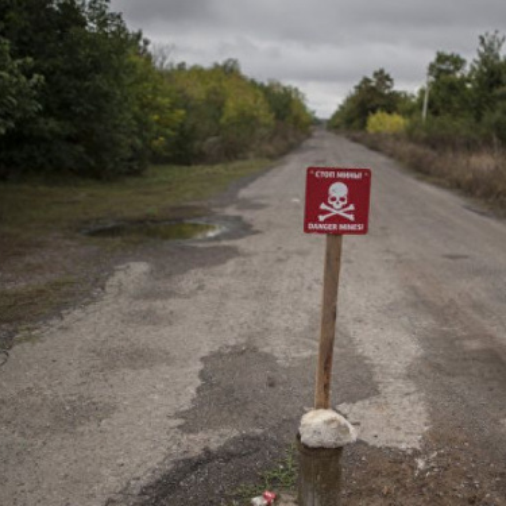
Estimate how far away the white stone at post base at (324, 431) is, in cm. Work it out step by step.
Edges: (298, 431), (357, 431)
Actual size ≈ 28.6 cm
Size in the image = 357 − 298 = 59 px
Focal length ≈ 580 px
Distance from the camera = focal length × actual size ÷ size in the image = 580 × 28.6 ÷ 59 = 281.2 cm
